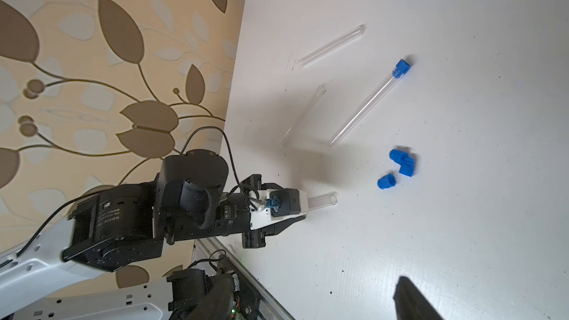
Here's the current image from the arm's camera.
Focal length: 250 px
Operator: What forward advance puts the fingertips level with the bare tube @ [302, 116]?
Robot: Close to 38.6 centimetres.
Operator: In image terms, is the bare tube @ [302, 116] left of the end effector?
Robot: yes
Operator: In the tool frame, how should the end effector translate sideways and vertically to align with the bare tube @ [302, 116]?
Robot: Shift 1.3 centimetres left and 6.0 centimetres down.
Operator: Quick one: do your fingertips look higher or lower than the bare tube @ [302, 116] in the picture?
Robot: The fingertips are lower in the picture.
